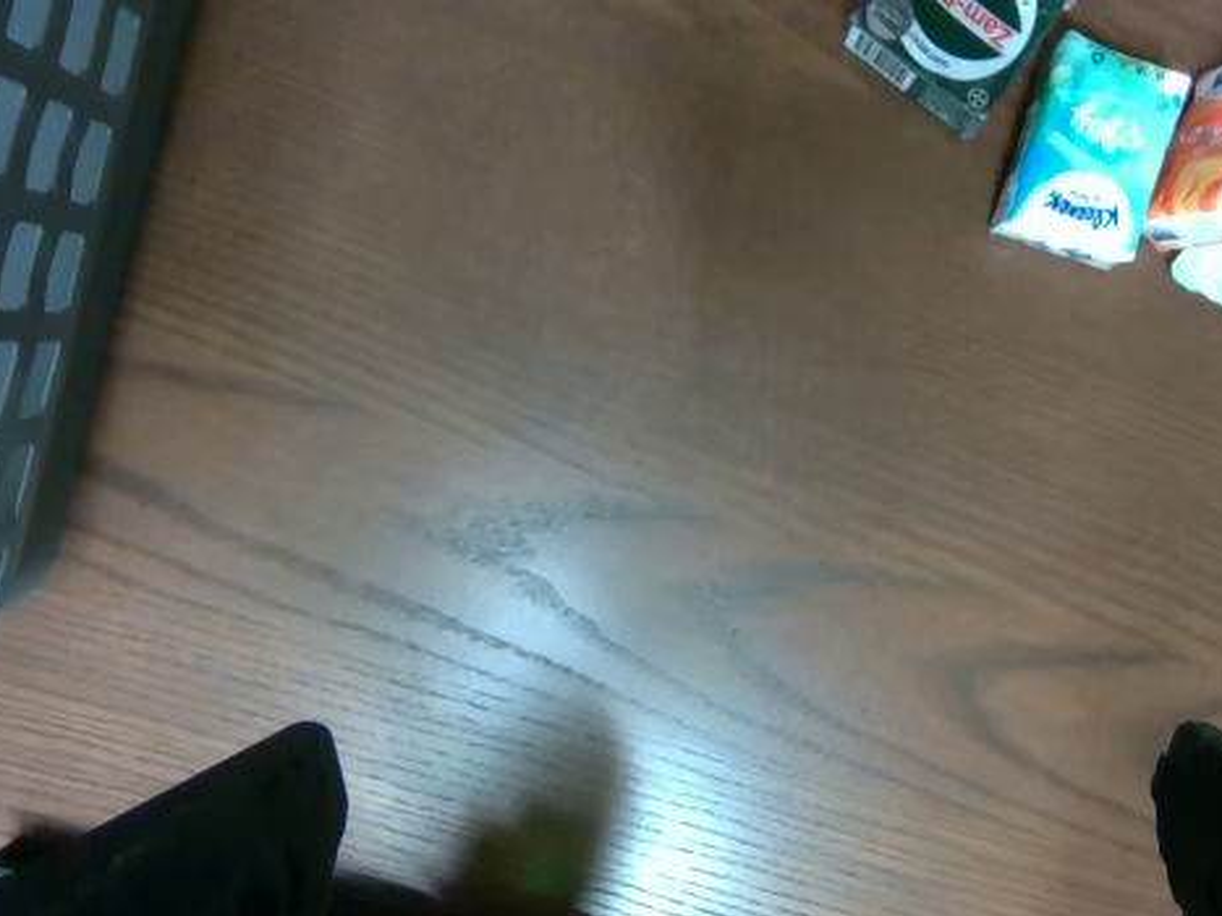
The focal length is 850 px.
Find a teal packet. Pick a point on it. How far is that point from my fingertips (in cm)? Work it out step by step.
Where the fingertips would meet: pixel (731, 773), depth: about 9.5 cm
Teal packet: pixel (1110, 100), depth: about 31.7 cm
Ahead = object depth - fingertip depth = 31.7 - 9.5 = 22.2 cm
Right of the fingertips: about 14.0 cm
Down from the fingertips: about -17.4 cm
Straight-line distance = sqrt(ahead^2 + right^2 + down^2) = sqrt(22.2^2 + 14.0^2 + (-17.4)^2) = 31.5 cm
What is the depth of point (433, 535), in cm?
34.0
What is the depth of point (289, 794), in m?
0.088
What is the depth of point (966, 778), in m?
0.373
